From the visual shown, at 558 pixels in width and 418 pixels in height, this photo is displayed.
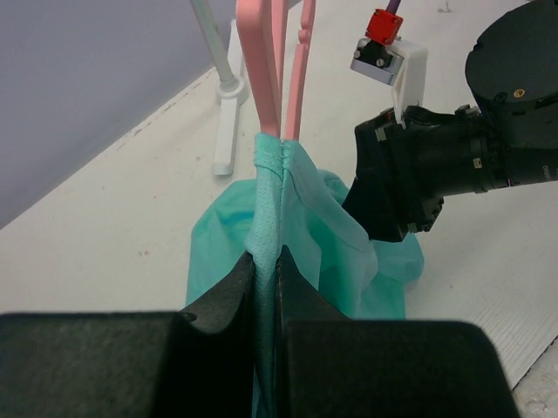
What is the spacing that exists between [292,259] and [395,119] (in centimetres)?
17.3

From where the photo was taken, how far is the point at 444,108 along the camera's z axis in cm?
54.9

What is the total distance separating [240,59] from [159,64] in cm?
15.8

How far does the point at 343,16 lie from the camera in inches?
27.00

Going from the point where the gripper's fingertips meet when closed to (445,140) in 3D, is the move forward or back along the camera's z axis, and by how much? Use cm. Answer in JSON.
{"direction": "forward", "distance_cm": 9.1}

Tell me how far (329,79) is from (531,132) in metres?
0.486

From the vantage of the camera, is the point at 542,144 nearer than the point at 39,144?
Yes

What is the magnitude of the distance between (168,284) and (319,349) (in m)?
0.508

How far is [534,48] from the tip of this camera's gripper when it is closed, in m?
0.165

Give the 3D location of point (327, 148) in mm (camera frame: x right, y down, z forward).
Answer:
(70, -104, 557)

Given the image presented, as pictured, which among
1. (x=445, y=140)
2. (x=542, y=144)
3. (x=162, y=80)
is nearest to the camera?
(x=542, y=144)

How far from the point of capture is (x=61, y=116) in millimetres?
597

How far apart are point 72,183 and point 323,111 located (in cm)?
47.7

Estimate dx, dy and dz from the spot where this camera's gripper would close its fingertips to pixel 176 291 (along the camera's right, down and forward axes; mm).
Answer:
(-150, 93, 349)

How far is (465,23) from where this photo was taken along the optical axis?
62.1 cm

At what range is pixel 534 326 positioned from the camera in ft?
1.301

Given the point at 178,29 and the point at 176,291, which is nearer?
the point at 176,291

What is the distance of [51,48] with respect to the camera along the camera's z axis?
525 millimetres

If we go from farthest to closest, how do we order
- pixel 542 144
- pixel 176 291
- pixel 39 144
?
pixel 39 144 → pixel 176 291 → pixel 542 144

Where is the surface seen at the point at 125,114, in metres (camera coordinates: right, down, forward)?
(-0.313, -0.192, 0.666)

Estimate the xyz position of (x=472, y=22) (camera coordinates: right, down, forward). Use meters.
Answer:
(0.345, -0.349, 0.618)

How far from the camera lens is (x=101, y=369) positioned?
0.032 m

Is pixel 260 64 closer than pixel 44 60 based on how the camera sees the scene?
Yes

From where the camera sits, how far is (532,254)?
0.431m

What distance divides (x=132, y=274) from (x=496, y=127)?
1.664ft

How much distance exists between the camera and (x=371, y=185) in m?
0.275

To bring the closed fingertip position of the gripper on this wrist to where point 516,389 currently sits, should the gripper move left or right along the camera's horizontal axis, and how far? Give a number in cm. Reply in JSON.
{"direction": "right", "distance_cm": 3.0}
